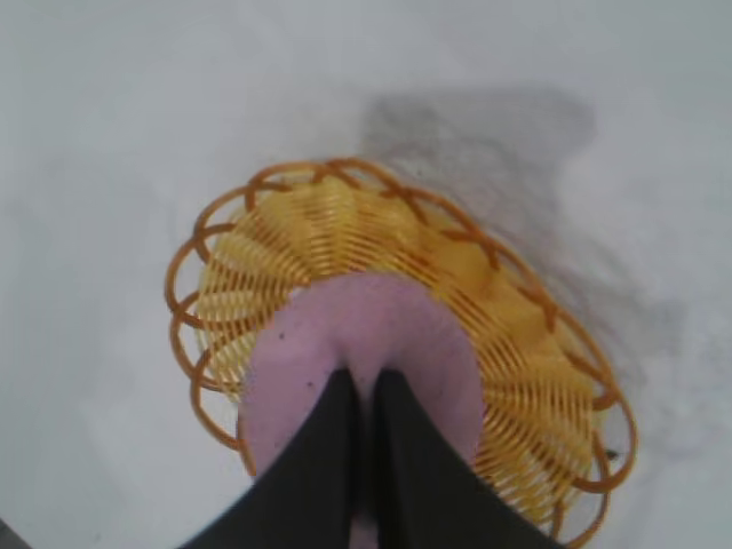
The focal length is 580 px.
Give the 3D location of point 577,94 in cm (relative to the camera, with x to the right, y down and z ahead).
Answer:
(6.6, -5.4, 18.9)

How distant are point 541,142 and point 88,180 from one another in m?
0.172

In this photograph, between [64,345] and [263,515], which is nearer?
[263,515]

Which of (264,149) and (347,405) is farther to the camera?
(264,149)

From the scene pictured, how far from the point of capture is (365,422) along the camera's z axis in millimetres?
102

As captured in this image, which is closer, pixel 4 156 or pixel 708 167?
pixel 708 167

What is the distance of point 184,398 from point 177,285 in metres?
0.050

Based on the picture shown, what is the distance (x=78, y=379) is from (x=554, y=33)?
23.4cm

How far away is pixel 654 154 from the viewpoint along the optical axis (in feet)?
0.616

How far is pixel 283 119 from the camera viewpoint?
0.211 meters

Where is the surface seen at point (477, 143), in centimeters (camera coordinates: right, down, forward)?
(3.6, -4.0, 19.8)

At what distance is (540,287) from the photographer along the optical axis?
0.650ft

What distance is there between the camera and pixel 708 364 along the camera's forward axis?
0.198 m

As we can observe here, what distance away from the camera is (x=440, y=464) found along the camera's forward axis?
8.5 centimetres

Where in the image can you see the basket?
[527,342]

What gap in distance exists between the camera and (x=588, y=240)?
0.648 ft

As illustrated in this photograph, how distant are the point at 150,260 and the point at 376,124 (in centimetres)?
10.7

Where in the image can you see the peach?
(308, 342)

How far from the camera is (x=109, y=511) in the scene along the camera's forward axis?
0.272 m
